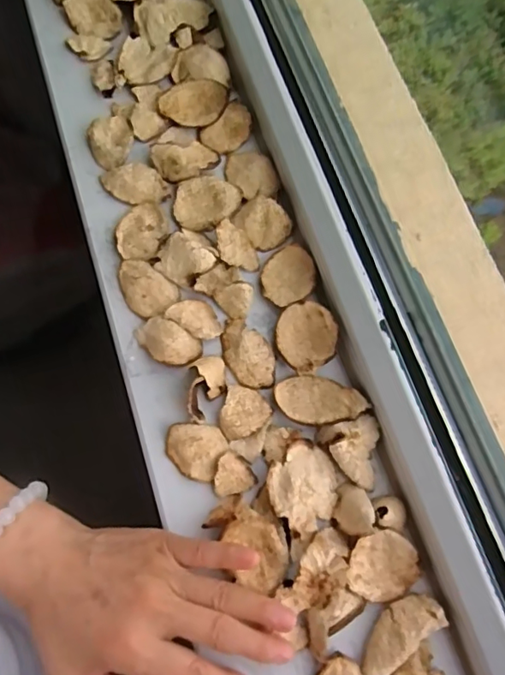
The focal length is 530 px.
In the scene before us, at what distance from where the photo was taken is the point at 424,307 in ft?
1.184

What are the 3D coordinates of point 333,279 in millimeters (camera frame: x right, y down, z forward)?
(58, -41, 381)

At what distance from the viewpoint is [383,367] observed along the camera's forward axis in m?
0.354

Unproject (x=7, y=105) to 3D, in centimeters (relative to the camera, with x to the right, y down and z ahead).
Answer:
(-45.0, -42.5, 96.0)

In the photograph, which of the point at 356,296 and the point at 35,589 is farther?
the point at 356,296

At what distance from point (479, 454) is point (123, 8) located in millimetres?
464

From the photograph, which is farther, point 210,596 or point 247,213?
point 247,213

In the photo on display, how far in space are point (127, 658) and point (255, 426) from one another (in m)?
0.152

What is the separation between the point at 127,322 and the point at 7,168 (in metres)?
0.682

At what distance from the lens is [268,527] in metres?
0.335

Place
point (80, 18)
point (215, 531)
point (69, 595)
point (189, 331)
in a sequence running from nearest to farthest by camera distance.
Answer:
1. point (69, 595)
2. point (215, 531)
3. point (189, 331)
4. point (80, 18)

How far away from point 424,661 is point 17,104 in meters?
1.036

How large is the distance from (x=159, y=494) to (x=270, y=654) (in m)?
0.116

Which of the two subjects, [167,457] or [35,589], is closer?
[35,589]

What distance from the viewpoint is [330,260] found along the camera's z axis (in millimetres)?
384

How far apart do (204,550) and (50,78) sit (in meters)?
0.398

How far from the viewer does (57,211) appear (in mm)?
904

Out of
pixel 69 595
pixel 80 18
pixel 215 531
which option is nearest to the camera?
pixel 69 595

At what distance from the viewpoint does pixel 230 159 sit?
431mm

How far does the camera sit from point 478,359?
1.374 ft

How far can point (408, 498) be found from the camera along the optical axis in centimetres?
35.1

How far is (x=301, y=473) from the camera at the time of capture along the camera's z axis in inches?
13.86

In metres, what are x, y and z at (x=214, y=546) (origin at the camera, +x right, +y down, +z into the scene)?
(-0.023, 0.126, 0.323)
